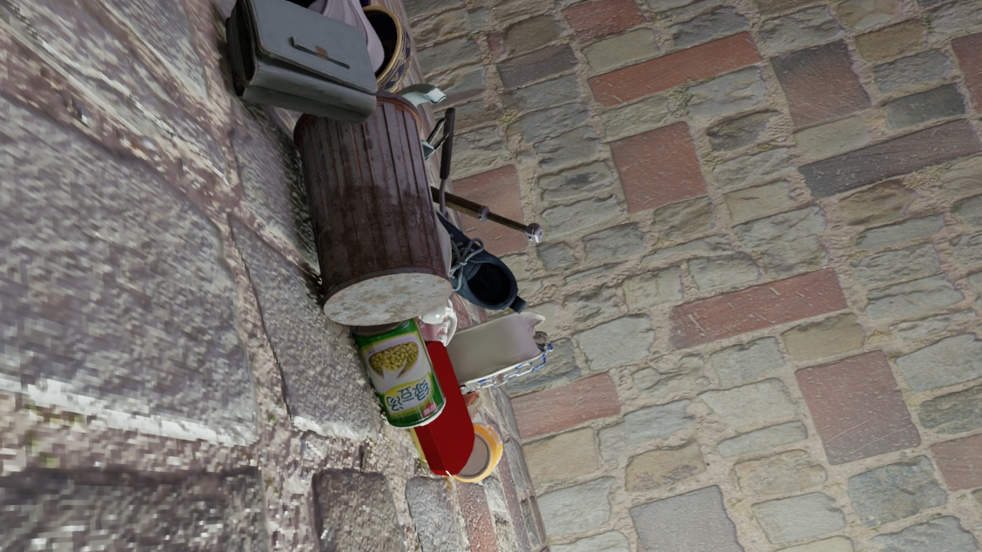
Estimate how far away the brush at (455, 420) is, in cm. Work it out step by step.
Opposite edges: (426, 341), (465, 465)
Real size across the view ≈ 15.8 cm
Size in pixels = sqrt((465 - 426)^2 + (465 - 341)^2) = 130 px
Focal length ≈ 800 px
Distance from the camera = focal length * real size / size in pixels = 800 * 15.8 / 130 = 97.2 cm
